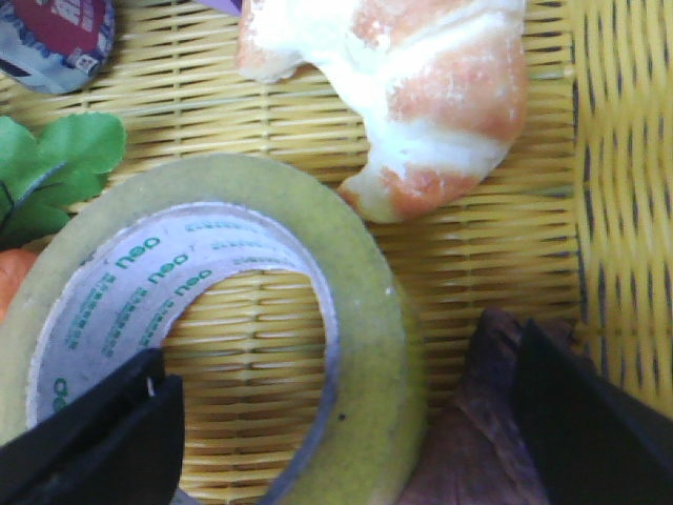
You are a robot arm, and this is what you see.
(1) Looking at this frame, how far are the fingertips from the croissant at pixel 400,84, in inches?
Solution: 3.4
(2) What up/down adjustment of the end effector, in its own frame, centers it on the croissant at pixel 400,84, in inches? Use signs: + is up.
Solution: 2.4
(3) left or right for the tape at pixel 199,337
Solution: left
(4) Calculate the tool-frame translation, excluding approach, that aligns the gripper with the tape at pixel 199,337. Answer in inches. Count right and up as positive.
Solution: (-2.0, -1.1)
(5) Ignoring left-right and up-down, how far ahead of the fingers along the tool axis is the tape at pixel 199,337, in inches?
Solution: 2.6
